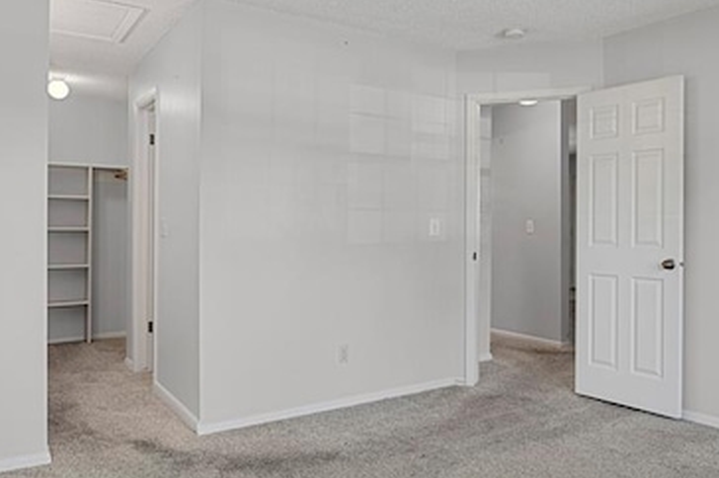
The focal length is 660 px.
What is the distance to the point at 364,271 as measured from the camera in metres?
4.38

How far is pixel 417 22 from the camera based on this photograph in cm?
413

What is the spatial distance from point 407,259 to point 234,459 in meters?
1.77

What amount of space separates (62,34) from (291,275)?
2325mm

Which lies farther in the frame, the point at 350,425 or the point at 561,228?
the point at 561,228

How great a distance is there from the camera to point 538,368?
5204 mm

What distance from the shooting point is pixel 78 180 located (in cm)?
709

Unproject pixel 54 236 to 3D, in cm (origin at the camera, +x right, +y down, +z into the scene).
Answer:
(-292, -4, 696)

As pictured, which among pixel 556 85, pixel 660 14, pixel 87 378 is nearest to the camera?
pixel 660 14

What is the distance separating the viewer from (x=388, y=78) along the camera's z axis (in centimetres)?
447

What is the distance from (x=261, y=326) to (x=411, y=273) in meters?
1.12

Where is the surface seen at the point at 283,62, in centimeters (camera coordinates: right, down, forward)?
(-44, -107, 409)

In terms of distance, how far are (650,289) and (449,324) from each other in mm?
1466

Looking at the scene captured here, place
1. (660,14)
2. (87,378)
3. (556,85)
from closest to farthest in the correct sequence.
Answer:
(660,14), (556,85), (87,378)

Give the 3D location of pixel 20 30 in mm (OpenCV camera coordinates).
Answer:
(-1578, -992, 3394)

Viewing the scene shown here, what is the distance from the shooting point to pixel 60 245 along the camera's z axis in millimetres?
6992

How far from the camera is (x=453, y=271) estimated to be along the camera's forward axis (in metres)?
4.74

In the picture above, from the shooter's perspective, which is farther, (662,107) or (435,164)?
(435,164)

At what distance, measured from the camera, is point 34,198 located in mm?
3396

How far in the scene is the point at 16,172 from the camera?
3.36 m

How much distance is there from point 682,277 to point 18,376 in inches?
139

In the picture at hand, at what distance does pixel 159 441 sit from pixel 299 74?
2.23m

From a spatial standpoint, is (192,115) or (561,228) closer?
(192,115)
